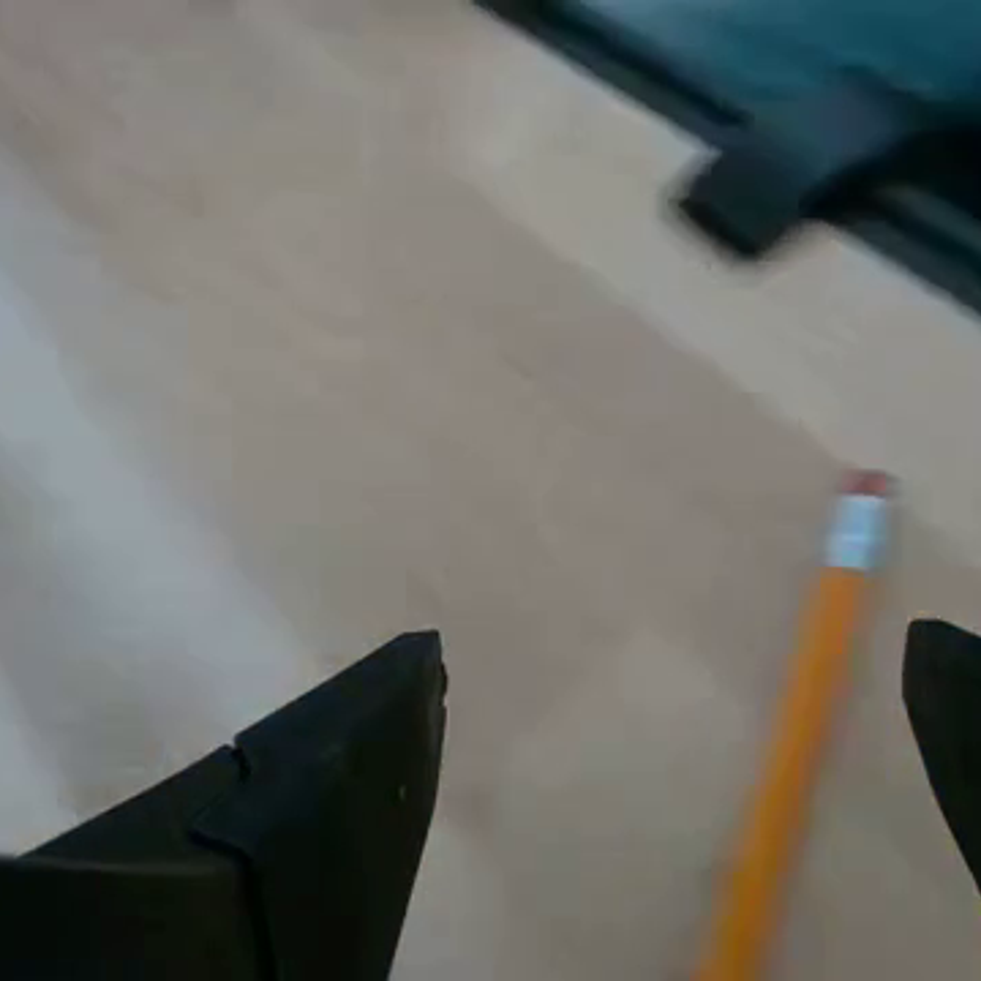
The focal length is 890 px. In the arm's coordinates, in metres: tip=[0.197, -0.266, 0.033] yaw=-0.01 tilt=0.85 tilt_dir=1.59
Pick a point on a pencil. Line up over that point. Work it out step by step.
Pencil: at (791, 742)
Going straight down, the gripper lands at: (659, 735)
Gap right in the picture ~ 0.020 m
Gap up in the picture ~ -0.003 m
Picture right, in the arm's axes = (cos(yaw), sin(yaw)) = (cos(-0.01), sin(-0.01)) = (1.000, -0.010)
Picture up, in the arm's axes = (-sin(yaw), cos(yaw)) = (0.010, 1.000)
Move = gap right * picture right + gap up * picture up = 0.020 * (1.000, -0.010) + (-0.003) * (0.010, 1.000) = (0.020, -0.003) m
New position = tip + move = (0.197, -0.266) + (0.020, -0.003) = (0.217, -0.269) m
Distance to move = sqrt(0.020**2 + (-0.003)**2) = 0.02022 m
Already lined up (within 0.02 m)? 0.02022 >= 0.02, so no
